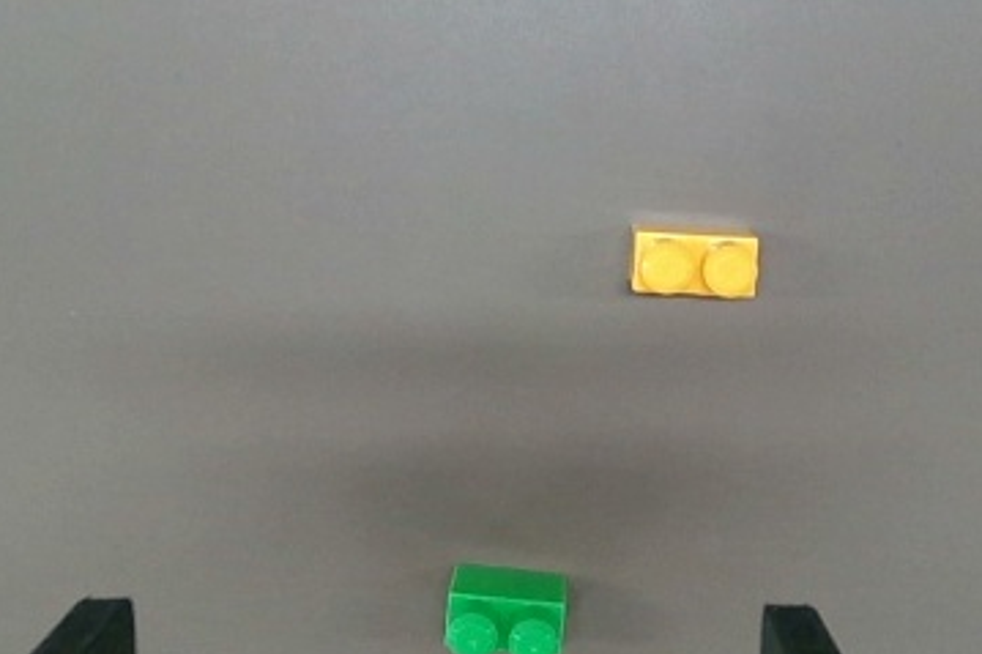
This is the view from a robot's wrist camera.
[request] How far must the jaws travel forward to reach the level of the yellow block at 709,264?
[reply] 36.9 centimeters
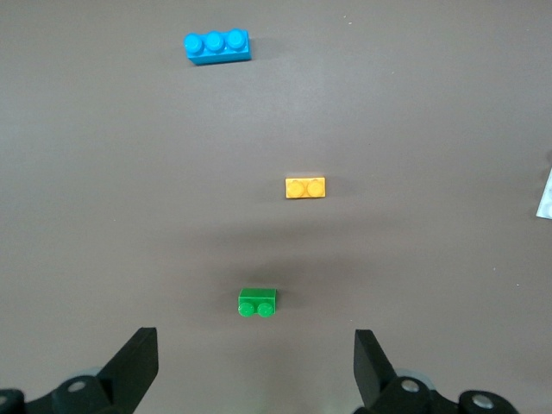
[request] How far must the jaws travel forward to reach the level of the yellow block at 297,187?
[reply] 36.8 centimeters
